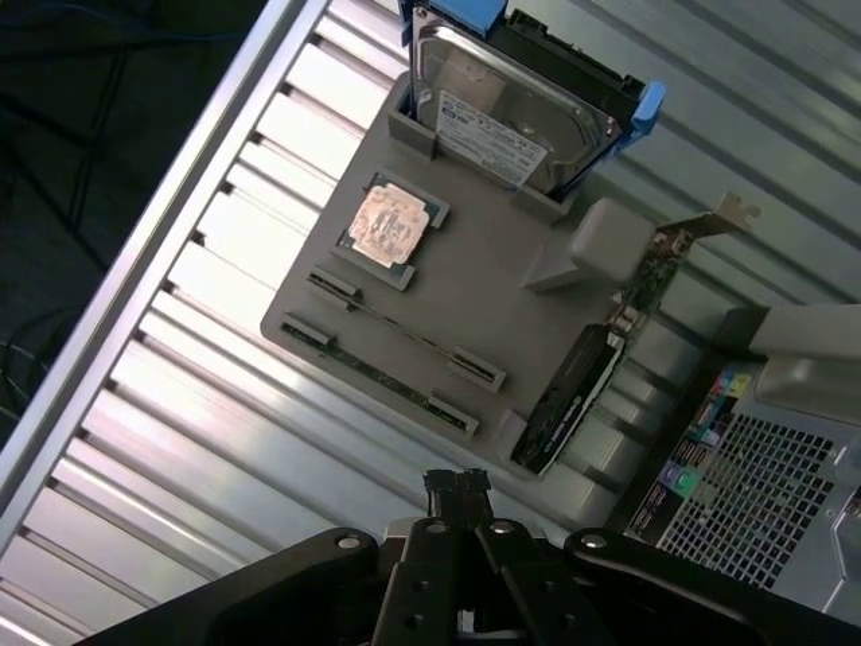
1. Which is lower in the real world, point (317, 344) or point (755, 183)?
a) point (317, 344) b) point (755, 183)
b) point (755, 183)
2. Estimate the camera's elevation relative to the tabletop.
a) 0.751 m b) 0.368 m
b) 0.368 m
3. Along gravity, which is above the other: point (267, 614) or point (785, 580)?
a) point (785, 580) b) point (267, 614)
b) point (267, 614)
